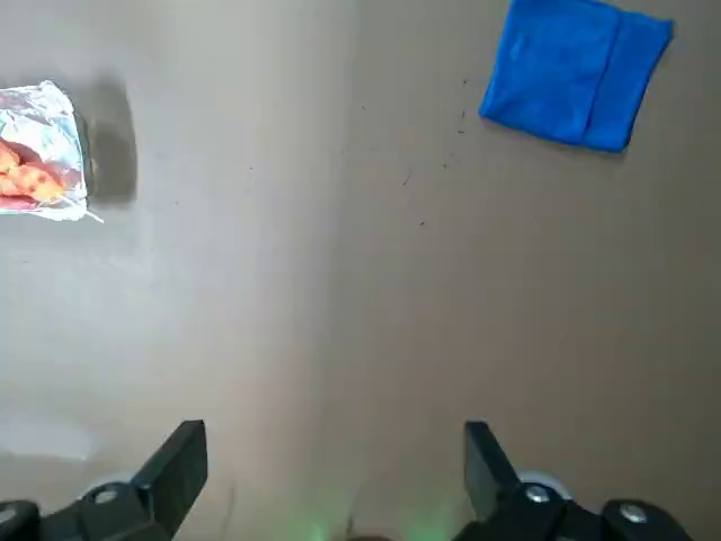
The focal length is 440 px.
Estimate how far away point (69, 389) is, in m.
0.64
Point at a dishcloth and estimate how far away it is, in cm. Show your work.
Pixel: (577, 73)
Endpoints: (499, 48), (646, 91)
Span in pixels = √((646 - 499)² + (91 - 48)²) = 153 px
True span ≈ 17.4 cm
Distance = focal length · true span / span in pixels = 440 · 17.4 / 153 = 50.0 cm
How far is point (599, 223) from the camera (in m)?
0.53
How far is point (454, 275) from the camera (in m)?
0.56
